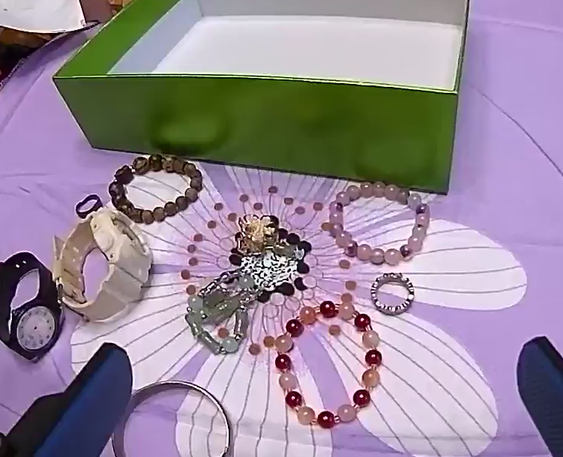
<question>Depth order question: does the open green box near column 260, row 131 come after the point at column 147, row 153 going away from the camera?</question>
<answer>No</answer>
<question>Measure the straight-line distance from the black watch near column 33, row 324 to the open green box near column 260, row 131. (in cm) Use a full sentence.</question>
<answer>A straight line from the black watch near column 33, row 324 to the open green box near column 260, row 131 would be 17.7 cm long.</answer>
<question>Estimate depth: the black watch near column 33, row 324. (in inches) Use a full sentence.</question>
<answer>The camera sees the black watch near column 33, row 324 at a depth of 9.3 in.</answer>
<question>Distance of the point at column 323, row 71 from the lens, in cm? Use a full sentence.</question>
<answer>The point at column 323, row 71 is at a depth of 35.0 cm.</answer>
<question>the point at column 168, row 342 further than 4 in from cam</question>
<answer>Yes</answer>
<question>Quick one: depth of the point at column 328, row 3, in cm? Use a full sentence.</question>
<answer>The point at column 328, row 3 lies at roughly 39.1 cm from the camera.</answer>
